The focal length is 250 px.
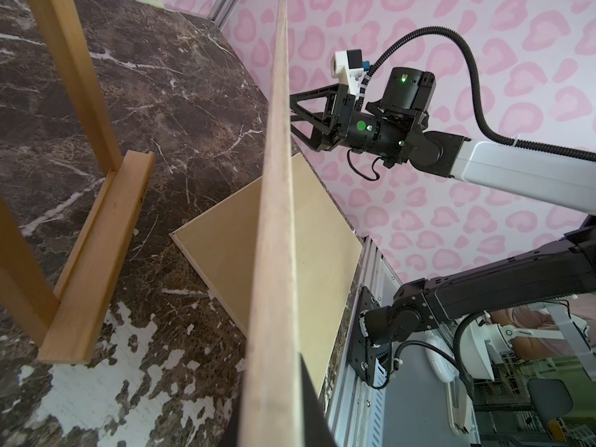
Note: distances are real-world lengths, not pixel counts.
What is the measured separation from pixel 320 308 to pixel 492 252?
556 mm

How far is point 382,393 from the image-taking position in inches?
19.50

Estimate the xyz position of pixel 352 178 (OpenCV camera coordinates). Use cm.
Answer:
(15.9, -12.5, 76.1)

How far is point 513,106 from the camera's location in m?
0.59

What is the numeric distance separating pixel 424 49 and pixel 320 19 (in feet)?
0.83

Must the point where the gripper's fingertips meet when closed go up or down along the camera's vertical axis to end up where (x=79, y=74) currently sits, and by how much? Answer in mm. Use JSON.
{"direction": "up", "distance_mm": 141}

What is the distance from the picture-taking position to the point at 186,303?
0.922 feet

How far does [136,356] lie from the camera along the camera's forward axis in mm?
225

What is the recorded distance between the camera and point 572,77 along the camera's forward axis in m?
0.54

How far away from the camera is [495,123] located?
608mm

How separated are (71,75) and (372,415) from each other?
0.57 meters

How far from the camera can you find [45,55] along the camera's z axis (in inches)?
10.68

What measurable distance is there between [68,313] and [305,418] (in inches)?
7.62

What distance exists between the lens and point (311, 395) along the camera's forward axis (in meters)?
0.07

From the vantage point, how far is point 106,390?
0.654 feet

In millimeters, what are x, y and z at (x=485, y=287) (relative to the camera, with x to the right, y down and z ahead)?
(279, 90, 402)

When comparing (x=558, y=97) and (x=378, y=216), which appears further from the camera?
(x=378, y=216)

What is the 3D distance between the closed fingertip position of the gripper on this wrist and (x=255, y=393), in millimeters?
39

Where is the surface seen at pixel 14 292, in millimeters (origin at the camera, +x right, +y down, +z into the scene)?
(-155, 35, 123)

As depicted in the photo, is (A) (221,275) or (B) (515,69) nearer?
(A) (221,275)

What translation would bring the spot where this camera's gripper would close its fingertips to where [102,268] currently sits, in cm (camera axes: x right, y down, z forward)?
(-14.8, -1.6, 9.1)

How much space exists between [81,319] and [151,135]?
10.17 inches

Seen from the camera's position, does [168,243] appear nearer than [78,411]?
No

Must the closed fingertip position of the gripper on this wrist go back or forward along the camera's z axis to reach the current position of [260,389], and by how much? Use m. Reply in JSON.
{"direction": "back", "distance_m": 0.037}

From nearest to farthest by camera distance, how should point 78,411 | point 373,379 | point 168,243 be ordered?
point 78,411 < point 168,243 < point 373,379

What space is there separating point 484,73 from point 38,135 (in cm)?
78.1

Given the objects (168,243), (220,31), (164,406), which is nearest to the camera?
(164,406)
